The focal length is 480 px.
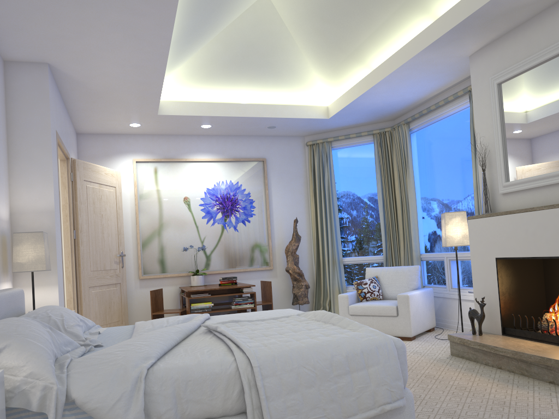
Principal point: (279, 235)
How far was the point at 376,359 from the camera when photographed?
2069 mm

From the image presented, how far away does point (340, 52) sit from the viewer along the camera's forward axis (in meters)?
4.90

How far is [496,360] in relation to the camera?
11.4 feet

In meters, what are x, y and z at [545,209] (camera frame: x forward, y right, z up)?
(3.34, 1.83, 0.18)

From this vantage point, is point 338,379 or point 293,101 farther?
point 293,101

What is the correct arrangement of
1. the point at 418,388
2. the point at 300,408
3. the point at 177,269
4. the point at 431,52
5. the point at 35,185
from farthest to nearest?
1. the point at 177,269
2. the point at 431,52
3. the point at 35,185
4. the point at 418,388
5. the point at 300,408

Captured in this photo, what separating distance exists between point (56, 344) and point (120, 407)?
0.49 metres

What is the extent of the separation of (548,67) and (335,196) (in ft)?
10.7

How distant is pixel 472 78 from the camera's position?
13.5 ft

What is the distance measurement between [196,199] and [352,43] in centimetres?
265

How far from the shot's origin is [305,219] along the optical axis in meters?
6.51

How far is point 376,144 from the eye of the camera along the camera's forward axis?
6.10 meters

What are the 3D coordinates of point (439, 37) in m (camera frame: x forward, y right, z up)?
(3.72, 1.23, 1.52)

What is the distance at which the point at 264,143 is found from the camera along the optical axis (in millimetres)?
6403

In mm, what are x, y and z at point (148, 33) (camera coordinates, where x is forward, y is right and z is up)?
(3343, -904, 1397)

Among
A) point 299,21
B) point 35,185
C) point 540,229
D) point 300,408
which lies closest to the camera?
point 300,408

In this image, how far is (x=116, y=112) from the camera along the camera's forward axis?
5007 millimetres

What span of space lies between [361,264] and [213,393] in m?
4.55

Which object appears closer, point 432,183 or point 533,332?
point 533,332

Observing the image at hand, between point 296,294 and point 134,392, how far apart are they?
4.42 meters

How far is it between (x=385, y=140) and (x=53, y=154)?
3887 millimetres

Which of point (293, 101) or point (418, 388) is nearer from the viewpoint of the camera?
point (418, 388)

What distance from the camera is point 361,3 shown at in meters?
4.12
